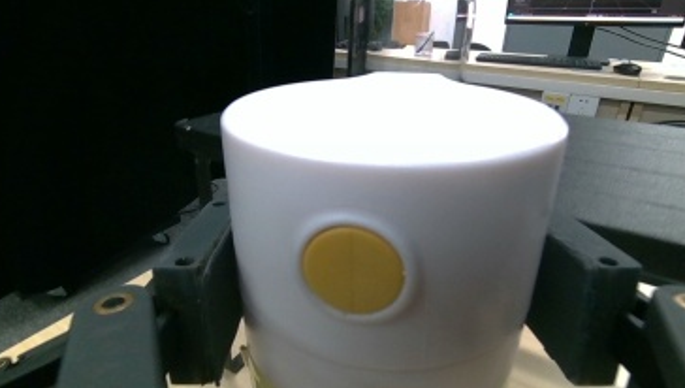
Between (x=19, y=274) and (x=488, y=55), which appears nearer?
(x=19, y=274)

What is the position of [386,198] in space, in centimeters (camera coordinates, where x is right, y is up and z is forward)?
(0.5, 0.0, 4.5)

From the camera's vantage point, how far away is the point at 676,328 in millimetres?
55

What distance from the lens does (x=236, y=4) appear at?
145.7 centimetres

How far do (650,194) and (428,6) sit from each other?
0.426 ft

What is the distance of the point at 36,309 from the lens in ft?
4.037

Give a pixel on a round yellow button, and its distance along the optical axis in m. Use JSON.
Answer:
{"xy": [352, 270], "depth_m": 0.048}

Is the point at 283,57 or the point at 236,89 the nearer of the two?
the point at 283,57

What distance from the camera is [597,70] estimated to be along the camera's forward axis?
1.367 meters

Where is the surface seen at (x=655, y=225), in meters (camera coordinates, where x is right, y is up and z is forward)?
(0.121, -0.012, 0.158)

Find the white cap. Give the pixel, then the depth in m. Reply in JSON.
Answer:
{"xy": [394, 185], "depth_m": 0.044}

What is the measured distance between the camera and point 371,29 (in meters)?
0.178

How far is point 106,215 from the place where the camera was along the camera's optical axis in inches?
49.69

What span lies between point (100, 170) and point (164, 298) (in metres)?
1.341

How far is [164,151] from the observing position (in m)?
1.378

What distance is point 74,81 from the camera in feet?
3.578

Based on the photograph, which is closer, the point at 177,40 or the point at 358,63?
the point at 358,63

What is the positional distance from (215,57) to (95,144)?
1.714 ft

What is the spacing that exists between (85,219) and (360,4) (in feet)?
4.265
